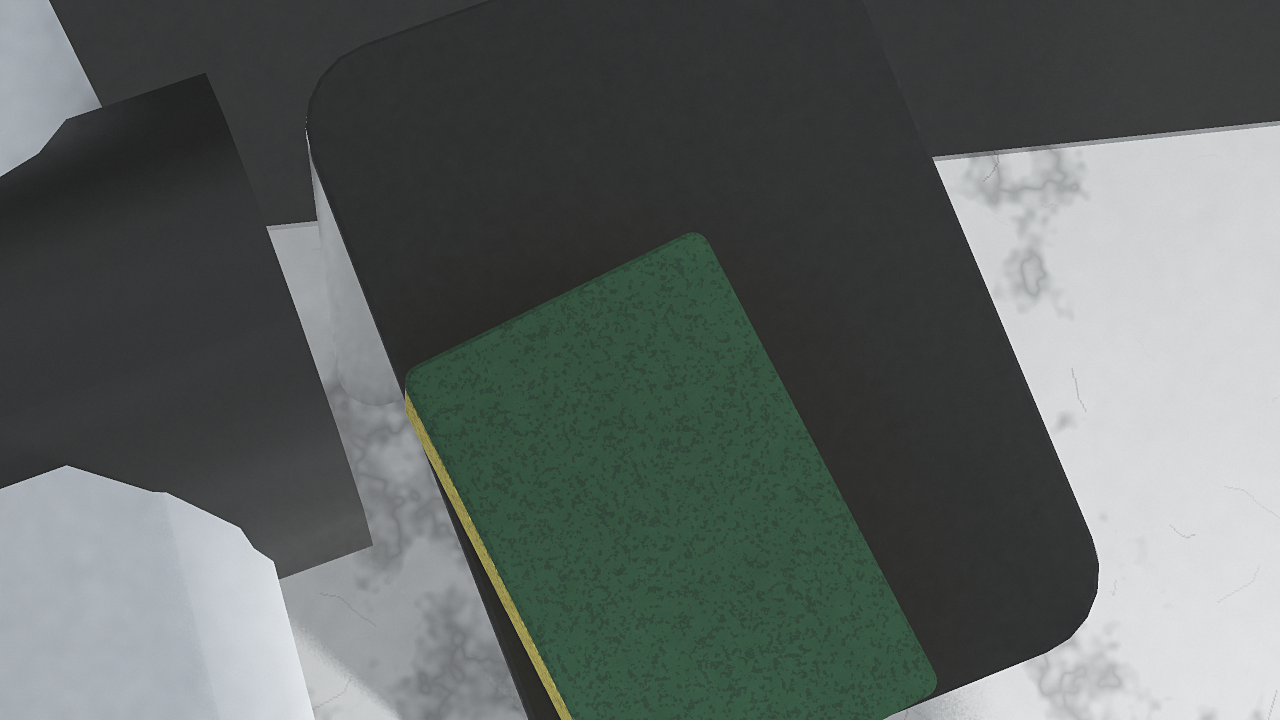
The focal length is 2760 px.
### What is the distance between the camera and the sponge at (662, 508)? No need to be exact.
21 in, roughly.

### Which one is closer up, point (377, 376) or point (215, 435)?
Point (215, 435) is closer to the camera.

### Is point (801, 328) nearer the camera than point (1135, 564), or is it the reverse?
Point (801, 328) is closer to the camera.

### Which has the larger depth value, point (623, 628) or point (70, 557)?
That would be point (623, 628).

